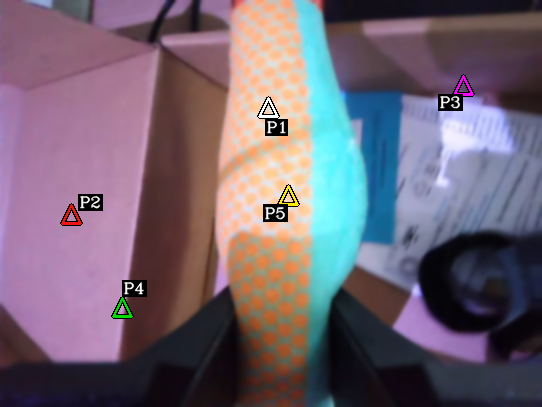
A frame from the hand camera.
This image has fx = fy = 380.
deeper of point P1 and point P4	point P4
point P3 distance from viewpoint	186 millimeters
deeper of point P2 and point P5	point P2
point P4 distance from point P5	129 millimeters
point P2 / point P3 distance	223 millimeters
